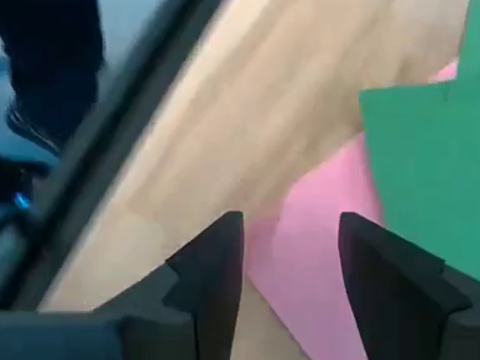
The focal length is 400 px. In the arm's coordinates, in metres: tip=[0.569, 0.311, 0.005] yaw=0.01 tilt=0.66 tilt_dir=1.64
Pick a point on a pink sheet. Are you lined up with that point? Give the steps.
Pink sheet: at (316, 278)
Spot straight below the gripper: (295, 240)
Offset right in the image ≈ 0.005 m
Offset up in the image ≈ -0.011 m
Image right, in the arm's axes = (cos(yaw), sin(yaw)) = (cos(0.01), sin(0.01)) = (1.000, 0.010)
Image up, in the arm's axes = (-sin(yaw), cos(yaw)) = (-0.010, 1.000)
Move = offset right · image right + offset up · image up = 0.005 · (1.000, 0.010) + (-0.011) · (-0.010, 1.000) = (0.005, -0.011) m
Target = tip + move = (0.569, 0.311) + (0.005, -0.011) = (0.574, 0.300) m
Distance to move = √(0.005² + (-0.011)²) = 0.012 m
Lined up (within 0.02 m)? 0.012 < 0.02, so yes
